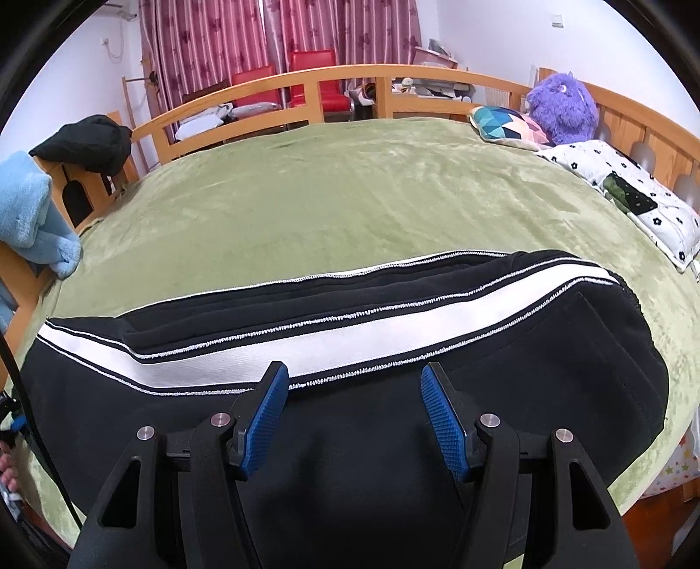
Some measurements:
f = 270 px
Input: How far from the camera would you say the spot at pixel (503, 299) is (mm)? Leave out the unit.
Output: 203
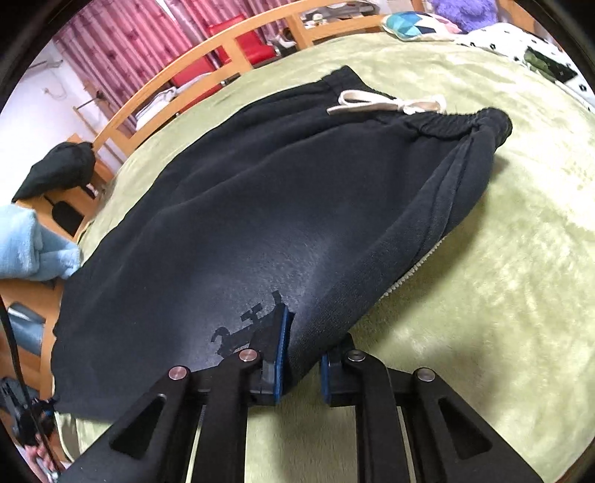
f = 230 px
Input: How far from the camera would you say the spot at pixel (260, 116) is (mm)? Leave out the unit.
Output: 321
